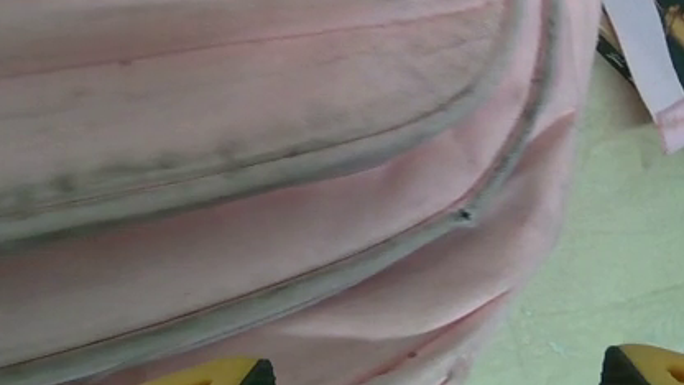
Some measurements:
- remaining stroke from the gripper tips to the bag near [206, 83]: 4.6 centimeters
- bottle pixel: bottle not visible
